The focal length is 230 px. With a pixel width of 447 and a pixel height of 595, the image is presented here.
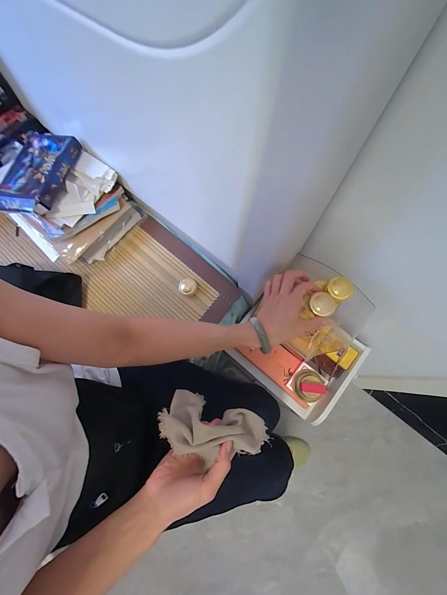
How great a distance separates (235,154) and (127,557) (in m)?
0.732

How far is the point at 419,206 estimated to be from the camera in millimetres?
416

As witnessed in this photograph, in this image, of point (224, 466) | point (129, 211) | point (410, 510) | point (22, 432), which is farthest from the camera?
point (410, 510)

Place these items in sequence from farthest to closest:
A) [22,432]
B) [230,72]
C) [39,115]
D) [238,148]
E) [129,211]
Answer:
1. [39,115]
2. [129,211]
3. [238,148]
4. [230,72]
5. [22,432]

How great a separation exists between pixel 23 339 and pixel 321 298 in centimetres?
41.6

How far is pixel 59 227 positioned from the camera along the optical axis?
1.878 ft

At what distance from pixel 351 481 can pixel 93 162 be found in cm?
136.3

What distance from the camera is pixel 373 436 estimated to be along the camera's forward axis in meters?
0.923

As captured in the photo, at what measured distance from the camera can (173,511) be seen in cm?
26.5

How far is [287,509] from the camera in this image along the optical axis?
2.796 ft

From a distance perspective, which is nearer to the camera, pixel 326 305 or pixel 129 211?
pixel 326 305

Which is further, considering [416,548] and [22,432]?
[416,548]

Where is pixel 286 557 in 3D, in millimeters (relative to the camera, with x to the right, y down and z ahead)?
(220, 909, 812)

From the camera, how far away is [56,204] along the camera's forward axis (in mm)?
574

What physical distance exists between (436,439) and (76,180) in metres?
1.506

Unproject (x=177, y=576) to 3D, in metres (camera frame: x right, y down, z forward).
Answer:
(-0.158, 0.967, 0.807)

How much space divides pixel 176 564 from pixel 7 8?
1.586 meters

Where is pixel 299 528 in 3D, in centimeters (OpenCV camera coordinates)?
(27.3, 82.6, 83.1)

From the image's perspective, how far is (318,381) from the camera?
23.42 inches

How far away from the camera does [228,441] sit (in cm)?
30.7

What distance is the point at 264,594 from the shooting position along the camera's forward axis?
787 millimetres

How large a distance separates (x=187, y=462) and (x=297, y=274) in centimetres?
33.8

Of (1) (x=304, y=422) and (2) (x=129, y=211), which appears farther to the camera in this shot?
(1) (x=304, y=422)
